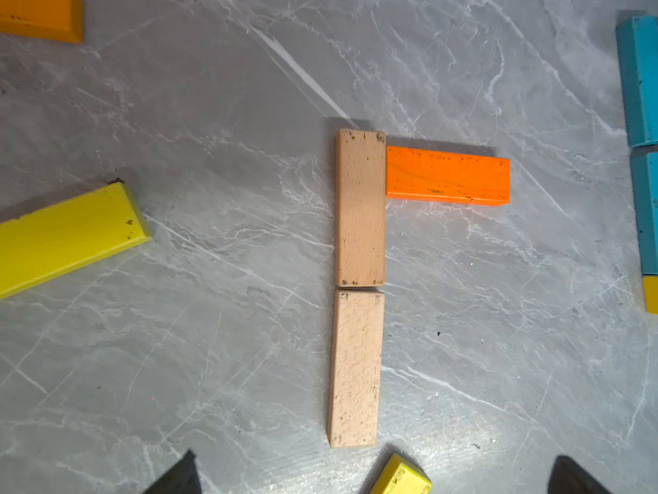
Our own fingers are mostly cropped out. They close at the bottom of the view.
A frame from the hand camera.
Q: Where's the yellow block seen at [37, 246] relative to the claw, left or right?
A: Should be left.
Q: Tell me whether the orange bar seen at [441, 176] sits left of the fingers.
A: no
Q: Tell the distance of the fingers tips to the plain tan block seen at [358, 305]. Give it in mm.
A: That's about 129 mm.
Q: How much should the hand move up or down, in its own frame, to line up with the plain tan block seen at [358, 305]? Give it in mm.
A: Move 29 mm down.
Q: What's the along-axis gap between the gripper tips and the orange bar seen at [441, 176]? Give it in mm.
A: Roughly 172 mm.
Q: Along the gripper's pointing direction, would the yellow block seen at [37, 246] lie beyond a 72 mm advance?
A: yes
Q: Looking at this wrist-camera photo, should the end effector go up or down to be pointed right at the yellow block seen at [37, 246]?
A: Camera frame says up.
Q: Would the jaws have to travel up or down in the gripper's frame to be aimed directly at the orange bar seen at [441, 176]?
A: It's up in the gripper's frame.
